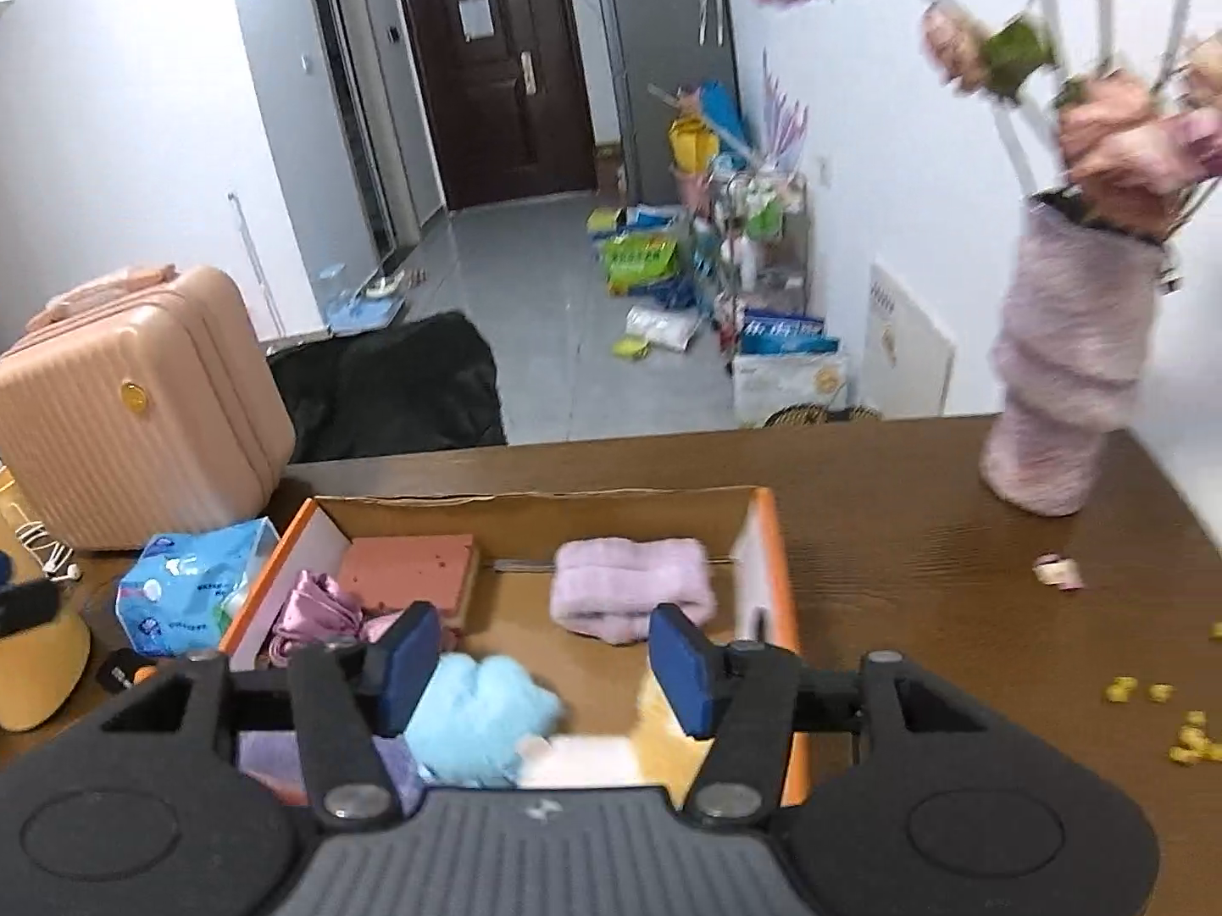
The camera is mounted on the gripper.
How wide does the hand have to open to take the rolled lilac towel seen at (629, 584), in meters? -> 0.066m
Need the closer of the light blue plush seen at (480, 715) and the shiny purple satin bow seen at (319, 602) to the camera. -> The light blue plush
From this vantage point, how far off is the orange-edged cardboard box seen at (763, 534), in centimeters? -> 36.0cm
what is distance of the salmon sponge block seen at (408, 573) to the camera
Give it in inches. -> 16.9in
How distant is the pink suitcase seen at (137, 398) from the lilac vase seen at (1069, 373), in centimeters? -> 69.1cm
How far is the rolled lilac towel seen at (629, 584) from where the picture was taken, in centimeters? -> 38.4cm
